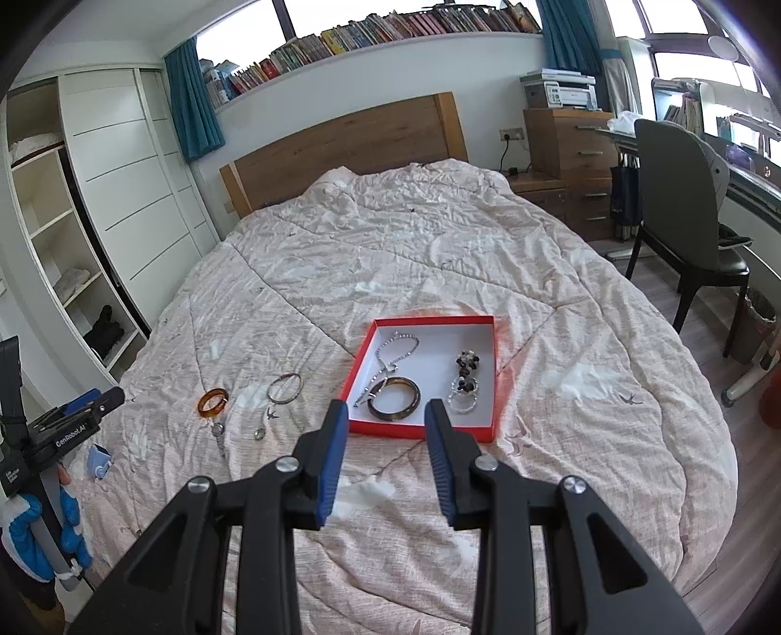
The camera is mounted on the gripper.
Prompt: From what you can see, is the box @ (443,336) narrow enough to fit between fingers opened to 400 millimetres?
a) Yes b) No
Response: a) Yes

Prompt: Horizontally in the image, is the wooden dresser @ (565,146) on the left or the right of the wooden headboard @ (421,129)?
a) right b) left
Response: a) right

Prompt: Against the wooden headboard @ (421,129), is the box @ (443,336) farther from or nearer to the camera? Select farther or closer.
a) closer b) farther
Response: a) closer

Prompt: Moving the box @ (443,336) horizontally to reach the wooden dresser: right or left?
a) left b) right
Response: b) right

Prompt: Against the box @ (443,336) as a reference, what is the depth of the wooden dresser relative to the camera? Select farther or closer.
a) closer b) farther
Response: b) farther

